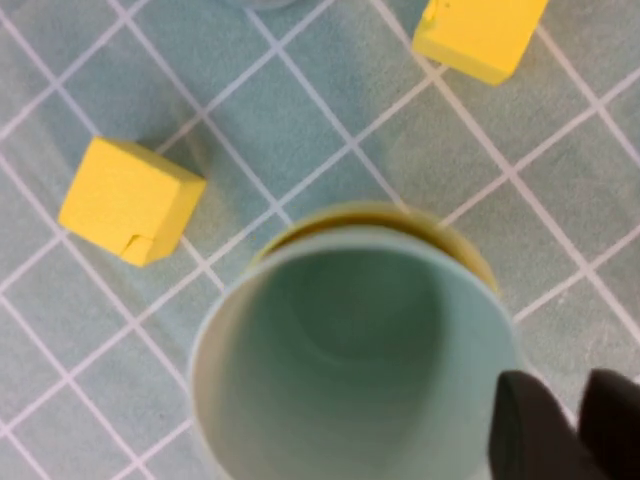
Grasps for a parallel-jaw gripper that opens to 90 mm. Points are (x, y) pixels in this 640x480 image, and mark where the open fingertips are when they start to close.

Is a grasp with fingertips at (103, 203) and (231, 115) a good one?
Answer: No

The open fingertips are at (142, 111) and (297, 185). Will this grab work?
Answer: No

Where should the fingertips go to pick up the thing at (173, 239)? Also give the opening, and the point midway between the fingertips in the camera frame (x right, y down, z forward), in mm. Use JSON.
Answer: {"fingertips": [[143, 285], [175, 122]], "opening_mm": 68, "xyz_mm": [-62, -18, 247]}

